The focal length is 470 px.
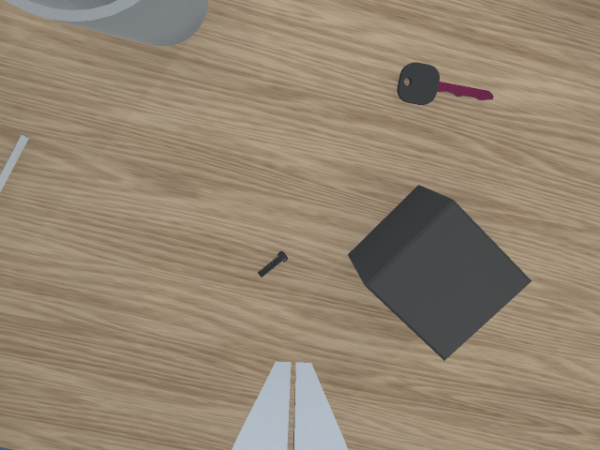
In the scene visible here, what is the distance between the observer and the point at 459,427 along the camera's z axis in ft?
0.973

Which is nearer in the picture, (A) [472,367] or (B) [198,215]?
(B) [198,215]

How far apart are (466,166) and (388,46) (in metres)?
0.077

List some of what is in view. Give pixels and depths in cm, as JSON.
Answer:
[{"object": "bolt", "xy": [273, 263], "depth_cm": 26.4}, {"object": "key", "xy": [431, 84], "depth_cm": 24.9}, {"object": "cube", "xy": [437, 270], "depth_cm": 21.6}]

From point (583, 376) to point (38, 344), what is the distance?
1.069ft

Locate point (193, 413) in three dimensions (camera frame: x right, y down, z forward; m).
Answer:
(-0.064, 0.114, 0.285)

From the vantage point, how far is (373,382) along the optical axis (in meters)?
0.287

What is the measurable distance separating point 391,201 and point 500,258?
0.069 m

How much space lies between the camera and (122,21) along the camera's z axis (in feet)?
0.479

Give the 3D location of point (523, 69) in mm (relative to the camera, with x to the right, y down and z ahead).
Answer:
(118, -82, 253)

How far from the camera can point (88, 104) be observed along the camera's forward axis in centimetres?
24.5

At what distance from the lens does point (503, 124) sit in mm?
259

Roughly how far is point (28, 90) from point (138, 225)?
0.088 m

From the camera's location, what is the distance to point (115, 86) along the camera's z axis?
0.801ft

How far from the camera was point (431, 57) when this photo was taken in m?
0.249

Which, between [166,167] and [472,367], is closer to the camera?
[166,167]

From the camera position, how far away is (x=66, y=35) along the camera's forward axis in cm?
23.8
